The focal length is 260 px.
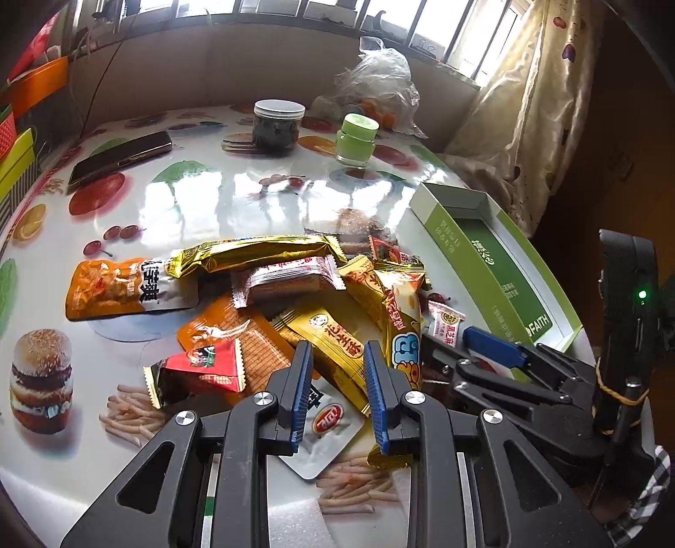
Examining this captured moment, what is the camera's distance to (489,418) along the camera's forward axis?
62 mm

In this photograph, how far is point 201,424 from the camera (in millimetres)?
64

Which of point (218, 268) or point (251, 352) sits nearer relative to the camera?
point (251, 352)

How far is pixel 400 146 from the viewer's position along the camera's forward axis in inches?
17.51

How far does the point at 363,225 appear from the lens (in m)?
0.255

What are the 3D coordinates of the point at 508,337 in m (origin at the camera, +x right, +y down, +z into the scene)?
(0.157, 0.049, 0.194)

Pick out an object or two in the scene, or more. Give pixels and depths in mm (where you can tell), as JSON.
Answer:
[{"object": "phone", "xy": [120, 162]}, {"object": "white sachet", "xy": [324, 425], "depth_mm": 133}, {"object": "green box", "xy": [498, 269], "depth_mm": 275}, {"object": "gold peanut-candy packet", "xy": [333, 341], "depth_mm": 152}, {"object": "plastic bag", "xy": [376, 89], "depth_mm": 396}, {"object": "dark jar", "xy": [278, 126], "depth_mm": 293}]

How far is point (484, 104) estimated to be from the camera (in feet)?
1.806

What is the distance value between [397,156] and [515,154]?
418 mm

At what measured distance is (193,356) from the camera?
121 millimetres

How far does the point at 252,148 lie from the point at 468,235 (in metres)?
0.310

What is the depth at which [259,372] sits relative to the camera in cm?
13.9

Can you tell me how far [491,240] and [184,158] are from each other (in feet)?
1.393

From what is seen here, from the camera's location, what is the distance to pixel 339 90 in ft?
1.345

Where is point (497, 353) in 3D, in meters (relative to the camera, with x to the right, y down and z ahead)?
(0.123, 0.053, 0.165)

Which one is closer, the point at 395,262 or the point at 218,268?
the point at 218,268

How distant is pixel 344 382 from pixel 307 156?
296 millimetres

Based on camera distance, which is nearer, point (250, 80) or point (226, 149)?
point (226, 149)
